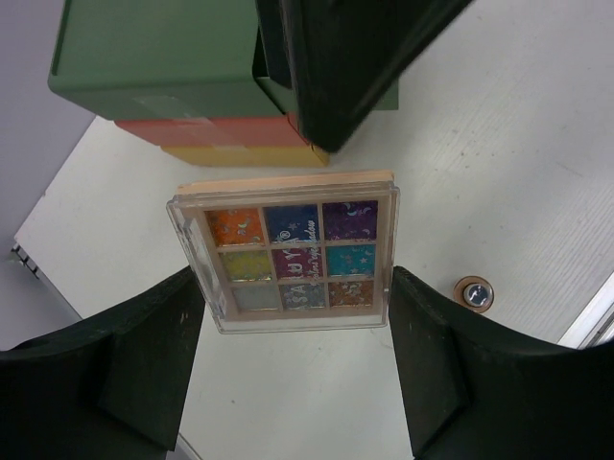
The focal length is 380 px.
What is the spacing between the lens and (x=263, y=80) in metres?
0.273

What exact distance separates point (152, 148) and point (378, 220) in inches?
20.42

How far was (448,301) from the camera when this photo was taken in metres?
0.104

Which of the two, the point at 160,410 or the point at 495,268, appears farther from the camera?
the point at 495,268

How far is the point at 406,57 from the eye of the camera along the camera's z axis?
8.8cm

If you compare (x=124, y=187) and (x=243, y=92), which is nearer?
(x=243, y=92)

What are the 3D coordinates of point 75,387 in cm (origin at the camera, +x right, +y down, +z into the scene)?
(-4.3, 2.8, 6.9)

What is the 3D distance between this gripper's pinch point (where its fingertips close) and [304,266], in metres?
0.011

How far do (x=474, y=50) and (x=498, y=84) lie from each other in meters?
0.053

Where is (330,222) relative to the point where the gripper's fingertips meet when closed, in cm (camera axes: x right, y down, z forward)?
(1.3, -2.0, -2.5)

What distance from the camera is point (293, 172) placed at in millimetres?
485

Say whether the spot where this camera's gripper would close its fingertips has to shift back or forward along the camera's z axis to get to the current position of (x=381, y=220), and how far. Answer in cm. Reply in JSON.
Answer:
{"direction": "back", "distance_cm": 2.5}

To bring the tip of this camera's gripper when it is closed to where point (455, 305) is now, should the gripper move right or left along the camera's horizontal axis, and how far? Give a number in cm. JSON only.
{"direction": "right", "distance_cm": 4.5}

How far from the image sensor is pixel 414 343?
106 millimetres

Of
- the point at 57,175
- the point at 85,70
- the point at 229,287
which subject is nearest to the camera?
the point at 229,287

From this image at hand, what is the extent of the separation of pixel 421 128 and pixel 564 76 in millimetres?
159

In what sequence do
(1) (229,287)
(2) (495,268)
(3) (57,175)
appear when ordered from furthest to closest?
(3) (57,175)
(2) (495,268)
(1) (229,287)

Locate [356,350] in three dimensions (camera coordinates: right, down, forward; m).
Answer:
(0.053, 0.131, 0.428)

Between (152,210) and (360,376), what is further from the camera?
(152,210)

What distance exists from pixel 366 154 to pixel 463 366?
40.8 cm

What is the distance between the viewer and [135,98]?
0.320 m

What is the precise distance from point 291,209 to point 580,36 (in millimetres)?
467

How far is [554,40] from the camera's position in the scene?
41.5 cm

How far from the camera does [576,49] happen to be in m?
0.407

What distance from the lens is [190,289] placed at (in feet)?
0.436

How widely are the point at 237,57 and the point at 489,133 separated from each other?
29.5cm

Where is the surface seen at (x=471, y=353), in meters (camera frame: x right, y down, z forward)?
(0.030, 0.022, 0.068)
